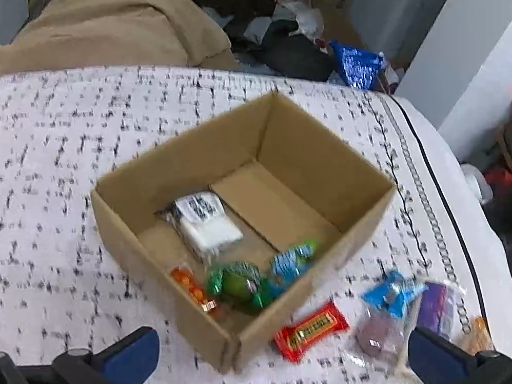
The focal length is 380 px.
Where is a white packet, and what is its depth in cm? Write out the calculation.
Pixel: (207, 225)
Edge pixels: (184, 196), (223, 247)
Apparent size = √((223 - 184)² + (247 - 196)²) = 64 px
Physical size ≈ 5.8 cm
Depth = focal length × physical size / apparent size = 380 × 5.8 / 64 = 34.4 cm
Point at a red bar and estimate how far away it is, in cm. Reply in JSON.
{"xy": [312, 330], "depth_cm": 31.5}
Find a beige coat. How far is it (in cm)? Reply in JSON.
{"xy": [119, 25], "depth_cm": 59.2}
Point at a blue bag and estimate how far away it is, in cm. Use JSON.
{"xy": [358, 63], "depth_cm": 110.2}
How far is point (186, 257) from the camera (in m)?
0.333
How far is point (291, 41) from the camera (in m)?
1.369
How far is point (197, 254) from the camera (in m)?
0.320
